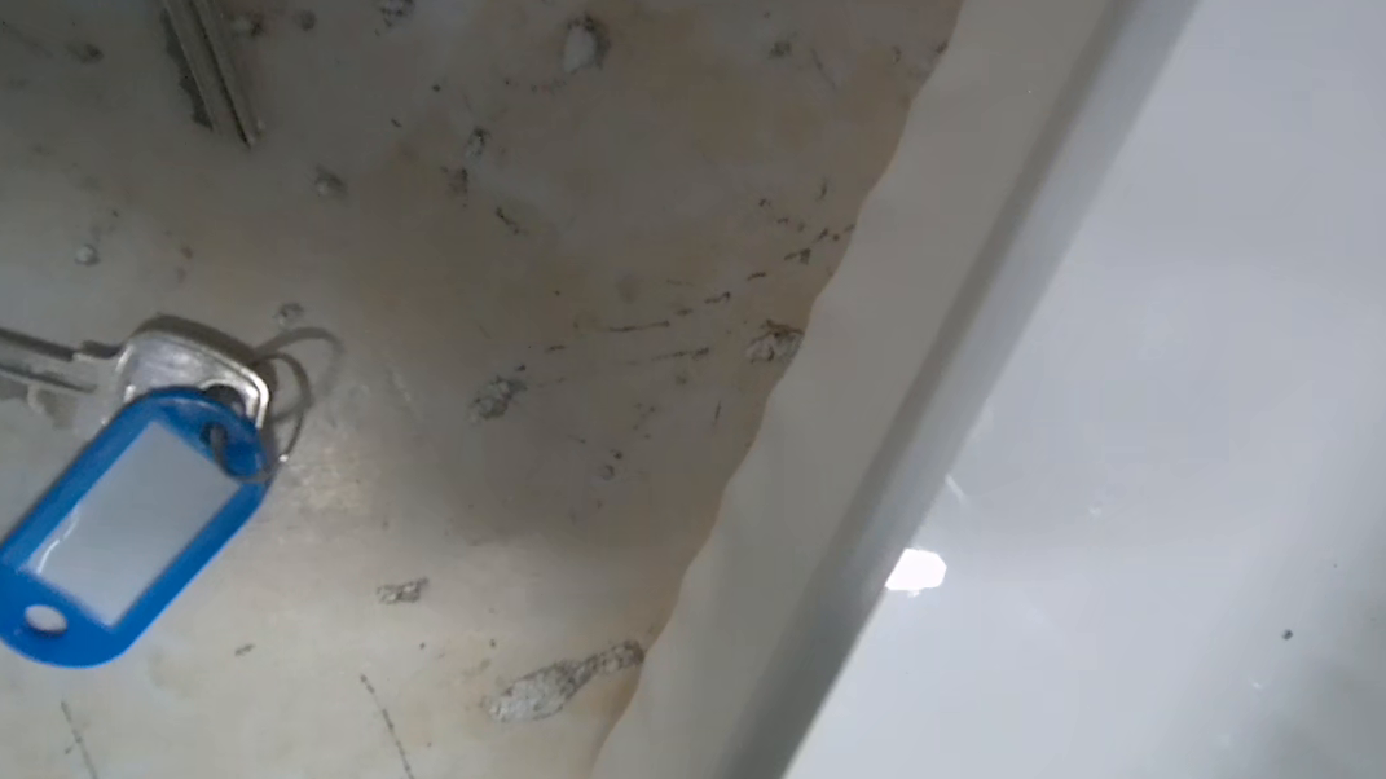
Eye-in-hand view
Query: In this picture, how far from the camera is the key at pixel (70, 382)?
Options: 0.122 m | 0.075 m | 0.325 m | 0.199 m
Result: 0.122 m
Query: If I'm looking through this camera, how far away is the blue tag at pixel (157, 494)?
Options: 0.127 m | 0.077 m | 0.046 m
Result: 0.127 m
